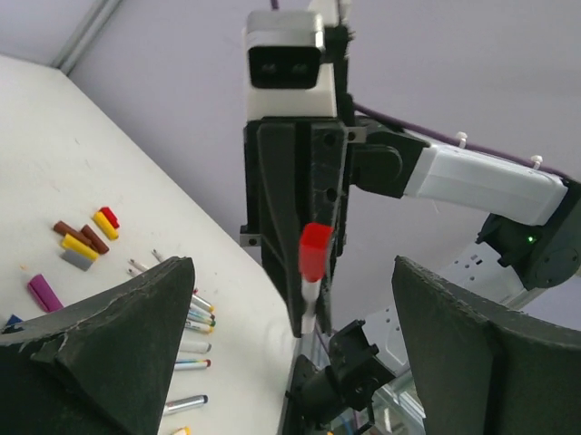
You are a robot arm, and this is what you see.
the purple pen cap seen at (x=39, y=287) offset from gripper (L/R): 235 mm left
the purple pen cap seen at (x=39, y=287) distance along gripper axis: 77 mm
